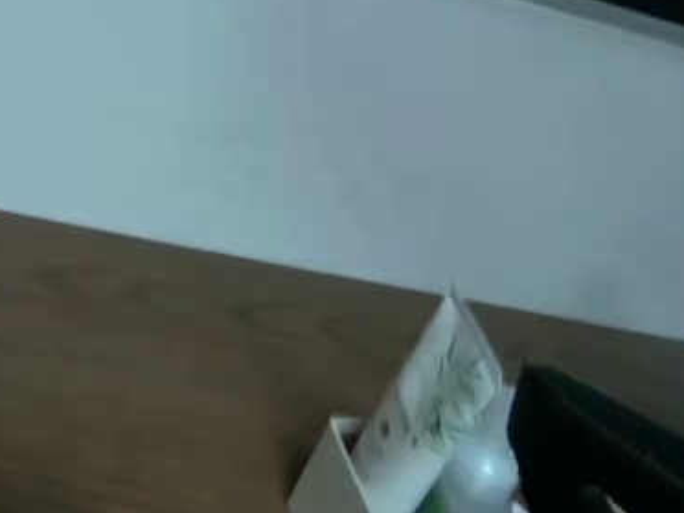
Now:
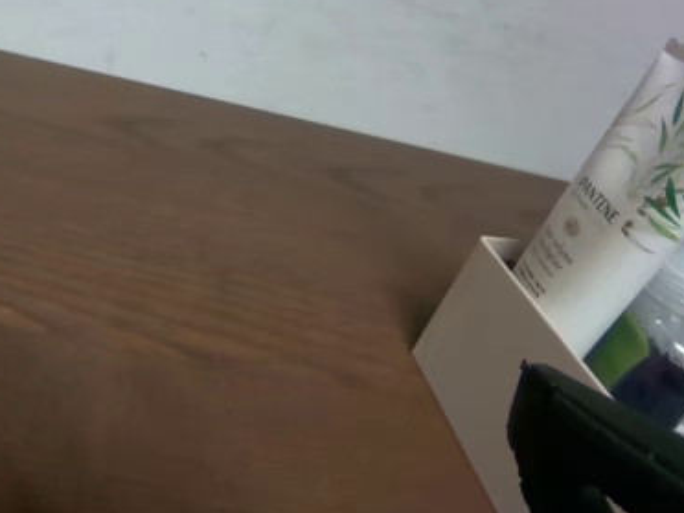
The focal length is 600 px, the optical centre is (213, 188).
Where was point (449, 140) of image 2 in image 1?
[350, 266]
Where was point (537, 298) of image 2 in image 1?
[364, 485]
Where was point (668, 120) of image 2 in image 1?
[445, 357]
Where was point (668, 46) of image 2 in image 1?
[448, 294]
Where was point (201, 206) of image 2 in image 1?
[117, 365]
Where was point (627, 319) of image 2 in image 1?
[436, 493]
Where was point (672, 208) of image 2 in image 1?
[439, 435]
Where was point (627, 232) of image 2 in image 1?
[414, 446]
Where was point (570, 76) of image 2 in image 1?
[448, 212]
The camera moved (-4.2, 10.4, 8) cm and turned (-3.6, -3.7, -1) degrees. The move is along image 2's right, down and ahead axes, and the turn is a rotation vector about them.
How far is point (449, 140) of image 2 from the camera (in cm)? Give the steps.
Match in image 1: (350, 266)
Lens distortion: small
Without the rotation = (350, 266) rotated by (3.6, 3.7, 1) degrees = (389, 232)
Shift in y = 232 − 140 = 92 px
Pixels from centre = 232 − 188 = 44 px
Depth = (focal length × move down − pixels from centre × move ahead) ÷ shift = (600 × 10.4 − 44 × 8) ÷ 92 = (6240 − 352) ÷ 92 = 5888 ÷ 92 = 64.0 cm
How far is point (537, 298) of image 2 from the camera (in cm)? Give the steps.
Match in image 1: (364, 485)
Lens distortion: small
Without the rotation = (364, 485) rotated by (3.6, 3.7, 1) degrees = (396, 447)
Shift in y = 447 − 298 = 149 px
Pixels from centre = 447 − 188 = 259 px
Depth = (focal length × move down − pixels from centre × move ahead) ÷ shift = (600 × 10.4 − 259 × 8) ÷ 149 = (6240 − 2072) ÷ 149 = 4168 ÷ 149 = 28.0 cm
